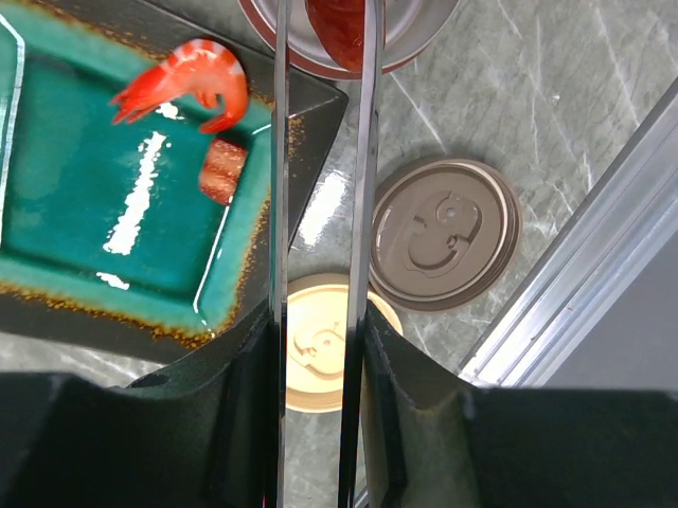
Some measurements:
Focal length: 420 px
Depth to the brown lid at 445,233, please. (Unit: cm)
About 30 cm from the camera.
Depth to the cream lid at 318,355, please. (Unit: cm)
About 33 cm from the camera.
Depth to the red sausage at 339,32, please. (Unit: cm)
About 15 cm from the camera.
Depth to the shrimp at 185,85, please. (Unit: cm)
About 21 cm from the camera.
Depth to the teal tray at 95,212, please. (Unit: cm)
About 25 cm from the camera.
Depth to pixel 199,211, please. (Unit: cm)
About 26 cm from the camera.
